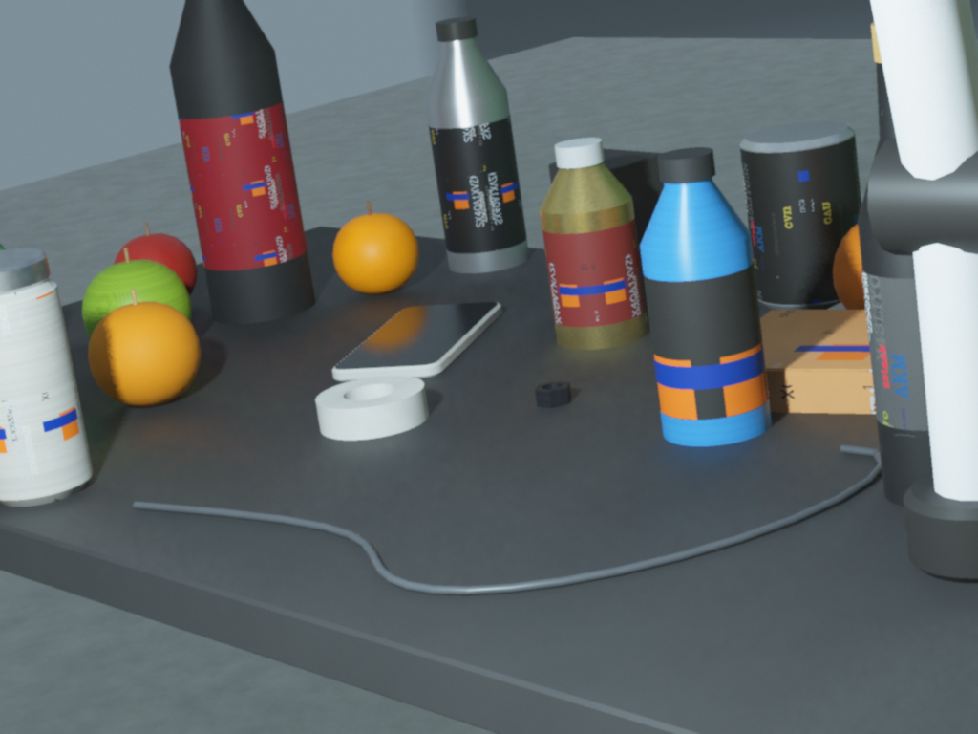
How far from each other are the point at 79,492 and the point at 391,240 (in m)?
0.415

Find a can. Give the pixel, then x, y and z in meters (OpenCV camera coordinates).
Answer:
(799,208), at (0.197, -0.100, 1.492)

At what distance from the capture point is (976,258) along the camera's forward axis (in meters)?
1.003

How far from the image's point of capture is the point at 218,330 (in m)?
1.683

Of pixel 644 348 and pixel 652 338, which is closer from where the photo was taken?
pixel 652 338

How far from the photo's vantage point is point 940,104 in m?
0.979

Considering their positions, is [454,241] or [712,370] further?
[454,241]

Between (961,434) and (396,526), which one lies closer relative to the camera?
(961,434)

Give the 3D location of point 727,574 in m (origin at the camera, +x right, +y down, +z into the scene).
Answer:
(0.110, 0.096, 1.085)

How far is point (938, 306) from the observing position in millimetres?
1014

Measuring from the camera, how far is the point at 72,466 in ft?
4.386

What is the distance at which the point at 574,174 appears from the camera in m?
1.478

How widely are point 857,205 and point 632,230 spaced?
5.80 inches

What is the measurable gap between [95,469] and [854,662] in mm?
571

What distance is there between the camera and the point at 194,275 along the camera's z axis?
1.755m

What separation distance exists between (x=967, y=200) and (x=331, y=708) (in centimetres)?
173.6

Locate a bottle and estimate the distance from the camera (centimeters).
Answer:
(592, 252), 147.6 centimeters

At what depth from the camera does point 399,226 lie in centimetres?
170.4

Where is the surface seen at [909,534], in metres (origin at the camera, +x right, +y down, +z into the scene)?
(0.188, 0.075, 1.052)
